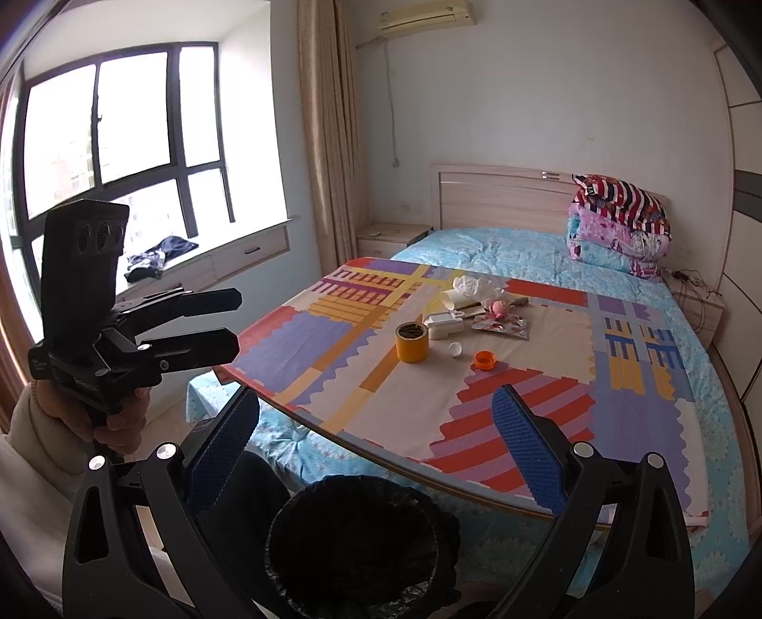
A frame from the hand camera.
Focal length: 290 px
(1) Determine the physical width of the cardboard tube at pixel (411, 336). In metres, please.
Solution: 0.05 m
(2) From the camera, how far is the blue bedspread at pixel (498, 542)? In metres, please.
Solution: 0.35 m
